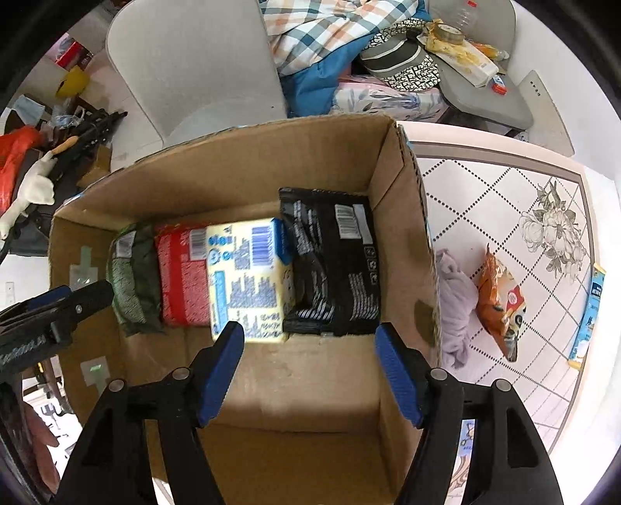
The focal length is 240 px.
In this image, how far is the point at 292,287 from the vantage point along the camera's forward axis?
177 millimetres

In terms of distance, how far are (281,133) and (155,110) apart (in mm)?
651

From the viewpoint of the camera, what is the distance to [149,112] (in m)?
0.464

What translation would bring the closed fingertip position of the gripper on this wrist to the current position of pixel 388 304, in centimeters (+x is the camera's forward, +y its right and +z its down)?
(4.6, 6.1, -0.5)

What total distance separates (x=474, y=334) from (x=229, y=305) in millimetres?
242

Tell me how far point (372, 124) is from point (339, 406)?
0.766 feet

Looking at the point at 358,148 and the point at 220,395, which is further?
the point at 358,148

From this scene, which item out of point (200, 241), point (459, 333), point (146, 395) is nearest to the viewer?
point (146, 395)

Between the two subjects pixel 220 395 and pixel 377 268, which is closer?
pixel 220 395

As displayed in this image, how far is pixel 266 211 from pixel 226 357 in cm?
15.8

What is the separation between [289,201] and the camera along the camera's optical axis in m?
0.184

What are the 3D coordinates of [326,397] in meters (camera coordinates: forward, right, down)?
(0.205, 0.018, 0.129)

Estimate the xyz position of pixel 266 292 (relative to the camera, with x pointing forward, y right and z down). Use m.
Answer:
(0.168, -0.029, 0.021)

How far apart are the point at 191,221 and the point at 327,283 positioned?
0.158 metres

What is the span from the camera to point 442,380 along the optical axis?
0.064 m

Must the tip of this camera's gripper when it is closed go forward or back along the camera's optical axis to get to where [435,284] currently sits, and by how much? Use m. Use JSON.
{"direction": "back", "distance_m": 0.030}

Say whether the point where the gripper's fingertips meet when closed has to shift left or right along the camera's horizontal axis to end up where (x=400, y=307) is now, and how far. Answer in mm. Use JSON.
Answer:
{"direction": "right", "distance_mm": 59}

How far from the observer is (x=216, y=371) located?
7.5 cm

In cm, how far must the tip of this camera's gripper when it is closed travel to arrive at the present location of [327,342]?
8.9

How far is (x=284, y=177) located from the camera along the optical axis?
0.173 meters

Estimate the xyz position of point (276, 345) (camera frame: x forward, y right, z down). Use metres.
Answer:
(0.213, -0.030, 0.077)

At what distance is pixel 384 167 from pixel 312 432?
249 millimetres

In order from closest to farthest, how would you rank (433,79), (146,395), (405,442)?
(146,395), (405,442), (433,79)

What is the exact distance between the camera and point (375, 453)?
0.156 meters

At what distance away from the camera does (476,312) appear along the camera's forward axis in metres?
0.187

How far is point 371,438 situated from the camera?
180 millimetres
